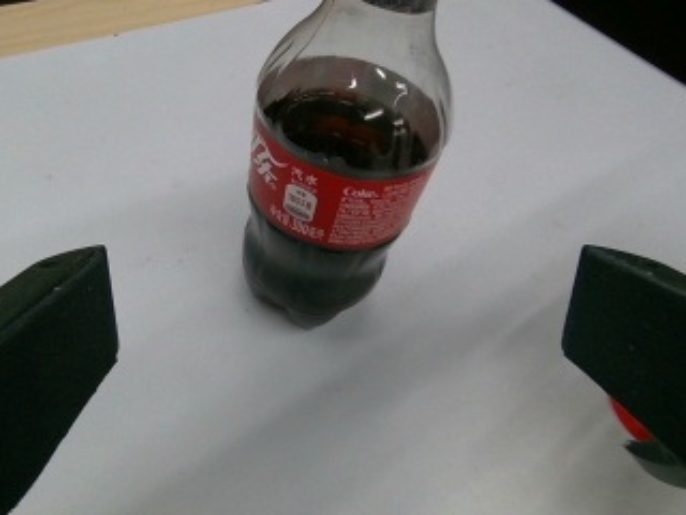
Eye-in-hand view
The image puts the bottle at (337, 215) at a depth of 0.144 metres.
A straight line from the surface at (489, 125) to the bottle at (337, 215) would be 0.222 metres long.
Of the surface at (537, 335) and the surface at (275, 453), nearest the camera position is the surface at (275, 453).
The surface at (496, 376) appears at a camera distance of 0.215 metres.
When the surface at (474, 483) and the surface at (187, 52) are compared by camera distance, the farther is the surface at (187, 52).
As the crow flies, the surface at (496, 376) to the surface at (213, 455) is 0.127 metres.
